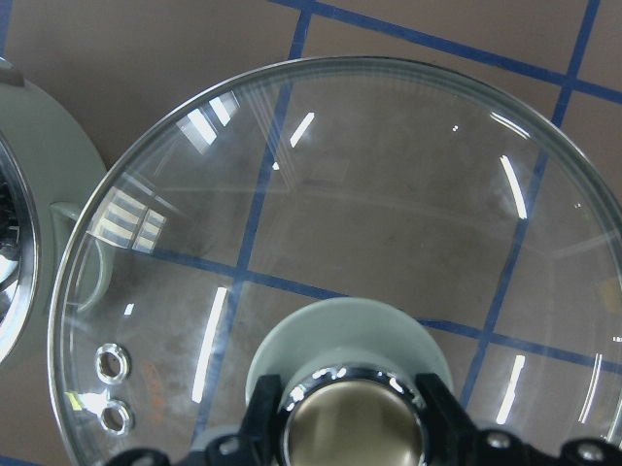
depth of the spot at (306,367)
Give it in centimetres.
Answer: 14.0 centimetres
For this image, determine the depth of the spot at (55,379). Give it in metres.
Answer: 0.191 metres
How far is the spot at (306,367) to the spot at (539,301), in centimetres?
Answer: 29.0 centimetres
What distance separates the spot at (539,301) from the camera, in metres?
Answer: 0.364 metres
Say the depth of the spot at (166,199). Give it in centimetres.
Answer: 21.4 centimetres
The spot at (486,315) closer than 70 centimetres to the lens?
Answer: yes
